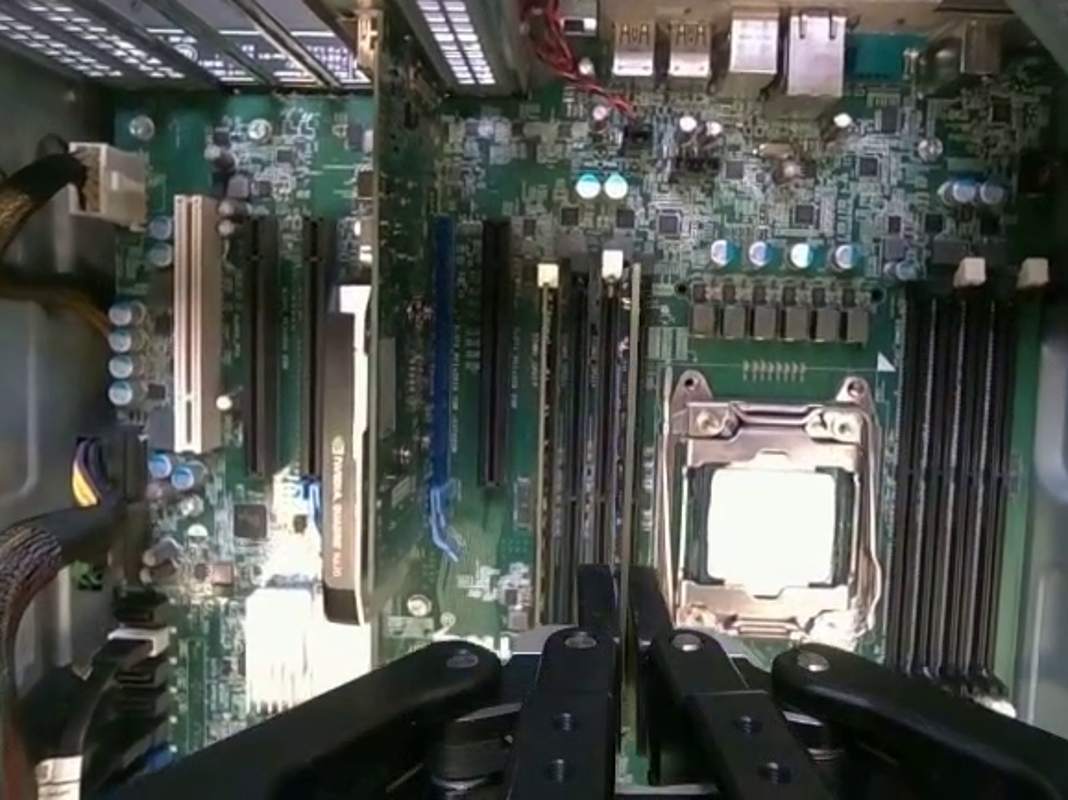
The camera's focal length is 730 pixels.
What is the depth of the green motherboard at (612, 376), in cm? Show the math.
Real size ≈ 31.9 cm
Edge pixels: (124, 419), (1037, 340)
Size in pixels = √((1037 − 124)² + (419 − 340)²) = 916 px
Distance = focal length × real size / size in pixels = 730 × 31.9 / 916 = 25.4 cm
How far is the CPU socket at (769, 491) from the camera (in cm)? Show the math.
Real size ≈ 8.2 cm
Edge pixels: (765, 637), (773, 402)
Size in pixels = √((773 − 765)² + (637 − 402)²) = 235 px
Distance = focal length × real size / size in pixels = 730 × 8.2 / 235 = 25.5 cm
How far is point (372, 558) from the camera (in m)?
0.19
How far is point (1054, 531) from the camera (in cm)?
24.1
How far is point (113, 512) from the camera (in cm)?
20.8
